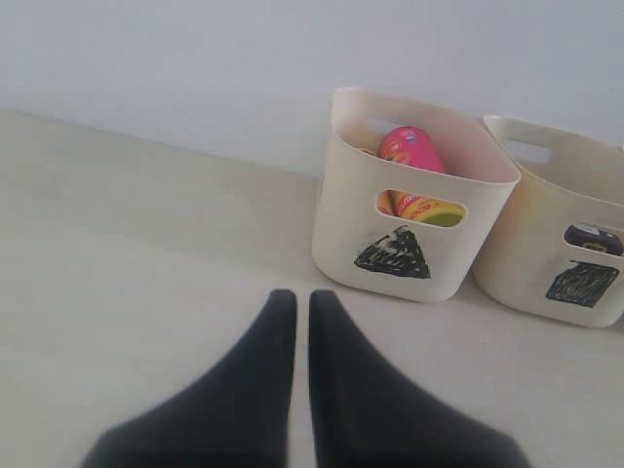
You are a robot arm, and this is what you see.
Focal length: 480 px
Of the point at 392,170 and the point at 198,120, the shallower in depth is the point at 392,170.
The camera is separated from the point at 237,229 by 53.1 cm.
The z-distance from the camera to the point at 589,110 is 62.1 cm.
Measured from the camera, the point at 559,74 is 60.0 cm away.
